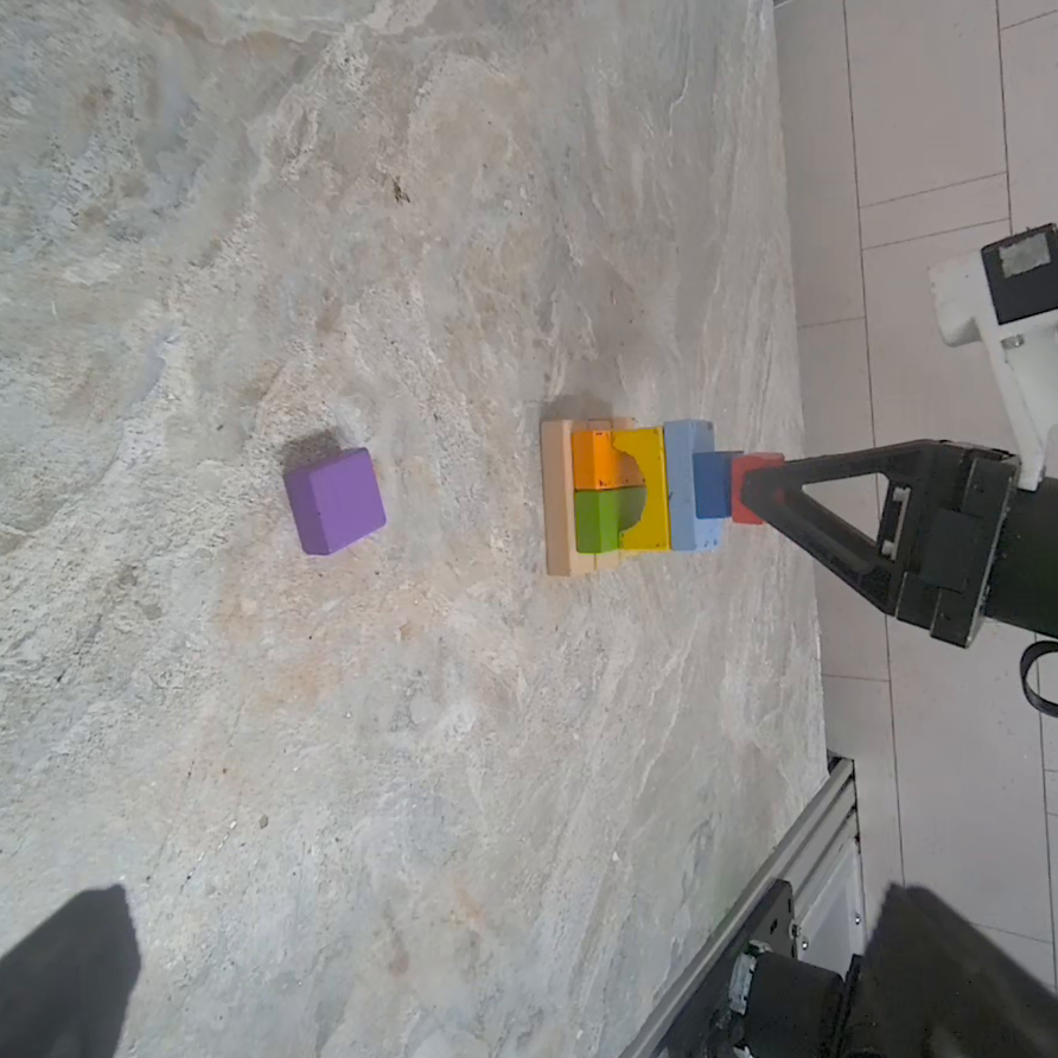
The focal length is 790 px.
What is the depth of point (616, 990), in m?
0.45
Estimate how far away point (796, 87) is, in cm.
79.1
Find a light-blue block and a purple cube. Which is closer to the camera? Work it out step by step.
Light-blue block: at (689, 434), depth ≈ 39.2 cm
Purple cube: at (333, 489), depth ≈ 28.8 cm
Comparison: 28.8 < 39.2
Closer: purple cube
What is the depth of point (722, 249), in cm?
62.1
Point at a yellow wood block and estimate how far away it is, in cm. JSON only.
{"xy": [562, 562], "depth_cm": 41.1}
